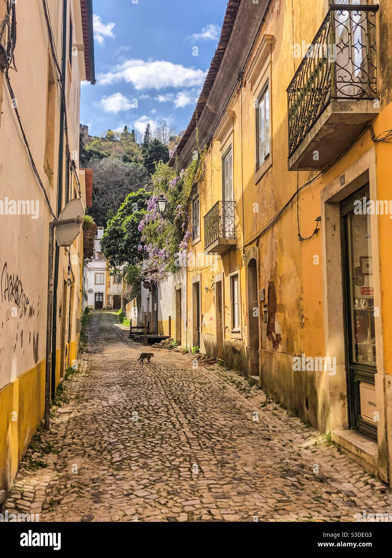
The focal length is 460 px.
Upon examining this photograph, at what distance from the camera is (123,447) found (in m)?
5.30

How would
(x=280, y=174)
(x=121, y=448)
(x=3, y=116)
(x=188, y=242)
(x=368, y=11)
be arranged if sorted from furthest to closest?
(x=188, y=242) > (x=280, y=174) > (x=121, y=448) > (x=368, y=11) > (x=3, y=116)

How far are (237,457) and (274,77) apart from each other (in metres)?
6.39

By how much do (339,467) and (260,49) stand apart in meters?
7.48

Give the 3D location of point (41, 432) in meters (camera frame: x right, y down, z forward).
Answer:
(-1.92, 1.91, 5.74)

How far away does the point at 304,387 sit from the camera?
6406 millimetres

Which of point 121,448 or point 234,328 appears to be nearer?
point 121,448

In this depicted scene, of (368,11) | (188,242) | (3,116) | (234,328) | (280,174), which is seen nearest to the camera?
(3,116)

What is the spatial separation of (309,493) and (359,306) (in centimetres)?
213

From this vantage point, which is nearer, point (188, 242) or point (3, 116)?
point (3, 116)

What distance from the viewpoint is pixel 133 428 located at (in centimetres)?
616

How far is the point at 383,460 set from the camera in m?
4.04

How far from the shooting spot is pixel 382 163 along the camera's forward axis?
4223 millimetres

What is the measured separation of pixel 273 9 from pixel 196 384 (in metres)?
7.40

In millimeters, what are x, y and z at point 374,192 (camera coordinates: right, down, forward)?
(1672, -813, 4328)

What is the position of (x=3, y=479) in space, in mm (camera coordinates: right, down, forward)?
(-1475, 1544, 3555)

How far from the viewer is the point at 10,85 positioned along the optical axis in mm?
3725

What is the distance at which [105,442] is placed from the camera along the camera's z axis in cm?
554

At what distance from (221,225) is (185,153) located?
6.41 metres

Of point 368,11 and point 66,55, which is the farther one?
point 66,55

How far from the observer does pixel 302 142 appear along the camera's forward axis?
213 inches

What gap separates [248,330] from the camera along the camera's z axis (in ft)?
33.2

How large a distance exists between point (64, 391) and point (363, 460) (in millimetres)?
6034
